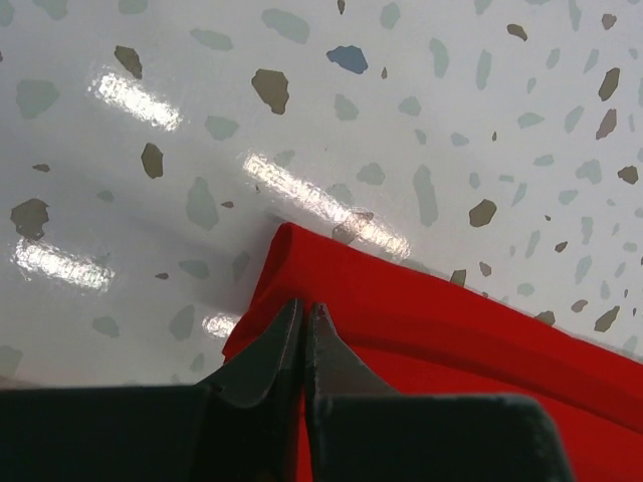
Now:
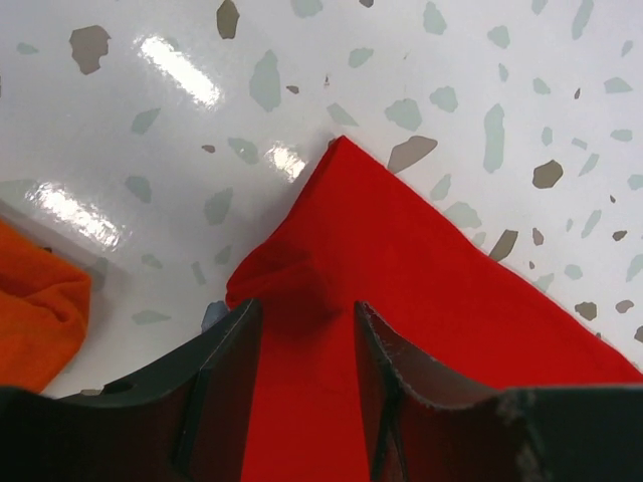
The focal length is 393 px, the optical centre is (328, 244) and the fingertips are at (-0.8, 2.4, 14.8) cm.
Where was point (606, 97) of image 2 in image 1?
[521, 132]
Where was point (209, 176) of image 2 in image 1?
[168, 298]
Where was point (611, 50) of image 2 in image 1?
[517, 90]
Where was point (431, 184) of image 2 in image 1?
[378, 248]
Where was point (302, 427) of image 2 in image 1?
out of view
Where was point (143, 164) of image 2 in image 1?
[104, 305]
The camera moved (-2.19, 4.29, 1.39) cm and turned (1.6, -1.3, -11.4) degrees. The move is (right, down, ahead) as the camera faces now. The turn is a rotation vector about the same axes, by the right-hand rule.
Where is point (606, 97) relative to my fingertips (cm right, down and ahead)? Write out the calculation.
Match in image 1: (521, 132)
Lens distortion: small
With the camera's turn undone = (521, 132) rotated by (-1.6, 1.3, 11.4) degrees = (548, 184)
Parallax in y = 184 - 97 = 87 px
Pixels from centre = 184 - 244 = -60 px
Depth = (focal length · move down - pixels from centre · move ahead) / parallax = (393 · 4.29 - (-60) · 1.39) / 87 = (1685.97 - (-83.4)) / 87 = 1769.37 / 87 = 20.3 cm
Right of the camera ≈ 14.6 cm
Down from the camera ≈ -7.7 cm
Offset = (right, down, depth) - fingertips = (14.6, -7.7, 20.3) - (-0.8, 2.4, 14.8) = (15.4, -10.1, 5.5) cm
Between the fingers? no
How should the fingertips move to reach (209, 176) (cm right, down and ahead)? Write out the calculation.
Match in image 1: (168, 298)
Lens distortion: small
With the camera's turn undone = (168, 298) rotated by (-1.6, 1.3, 11.4) degrees = (169, 277)
Parallax in y = 277 - 176 = 101 px
Pixels from centre = 277 - 244 = 33 px
Depth = (focal length · move down - pixels from centre · move ahead) / parallax = (393 · 4.29 - 33 · 1.39) / 101 = (1685.97 - 45.87) / 101 = 1640.1 / 101 = 16.2 cm
Right of the camera = (x - centre x) · depth / focal length = (209 - 328) · 16.2 / 393 = -4.9 cm
Down from the camera = (y - centre y) · depth / focal length = (176 - 244) · 16.2 / 393 = -2.8 cm
Offset = (right, down, depth) - fingertips = (-4.9, -2.8, 16.2) - (-0.8, 2.4, 14.8) = (-4.1, -5.2, 1.4) cm
Between the fingers? no
